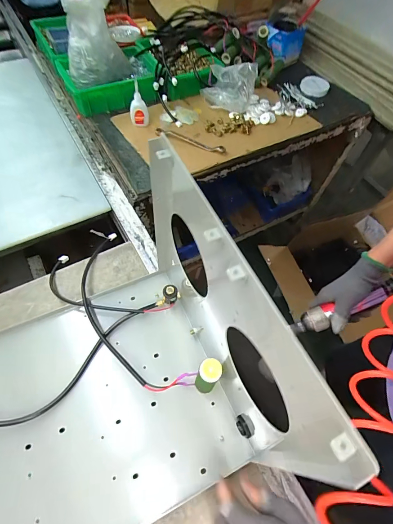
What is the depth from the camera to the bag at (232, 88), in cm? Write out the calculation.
Opposite edges: (201, 90), (254, 90)
True span across the line of sight ≈ 14.7 cm
Apparent span = 254 - 201 = 53 px
Focal length ≈ 300 px
Depth = focal length · true span / apparent span = 300 · 14.7 / 53 = 83.2 cm
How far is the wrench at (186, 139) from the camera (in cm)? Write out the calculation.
Opposite edges: (155, 130), (226, 152)
True span across the line of sight ≈ 18.3 cm
Apparent span = √((226 - 155)² + (152 - 130)²) = 74 px
Depth = focal length · true span / apparent span = 300 · 18.3 / 74 = 74.2 cm
